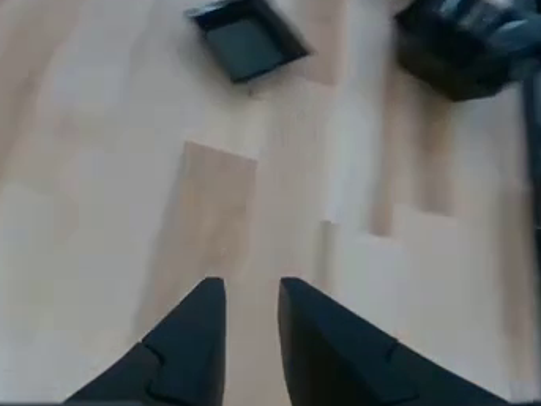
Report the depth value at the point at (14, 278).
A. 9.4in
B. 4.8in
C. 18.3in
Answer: A. 9.4in
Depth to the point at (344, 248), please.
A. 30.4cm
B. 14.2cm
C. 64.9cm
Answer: A. 30.4cm
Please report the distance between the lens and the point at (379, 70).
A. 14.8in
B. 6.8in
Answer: A. 14.8in
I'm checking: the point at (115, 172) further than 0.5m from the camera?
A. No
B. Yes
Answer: A. No
